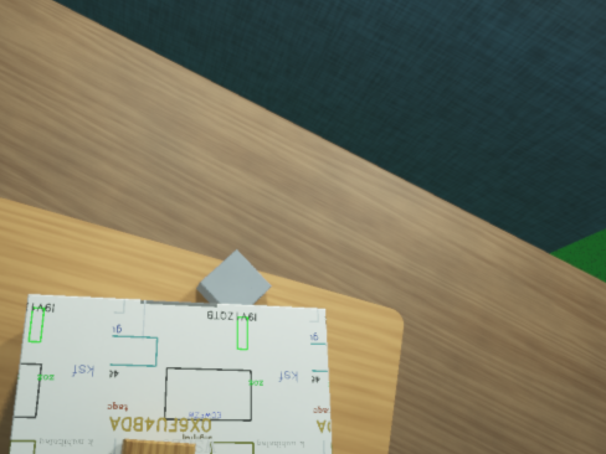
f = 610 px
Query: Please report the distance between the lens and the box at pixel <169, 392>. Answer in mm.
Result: around 359 mm
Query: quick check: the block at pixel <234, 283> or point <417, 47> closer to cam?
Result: the block at pixel <234, 283>
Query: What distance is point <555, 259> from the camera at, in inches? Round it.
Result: around 23 in
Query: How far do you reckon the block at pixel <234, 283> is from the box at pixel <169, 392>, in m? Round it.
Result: around 0.12 m
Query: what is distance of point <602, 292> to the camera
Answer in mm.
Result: around 581 mm
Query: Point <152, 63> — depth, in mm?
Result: around 524 mm
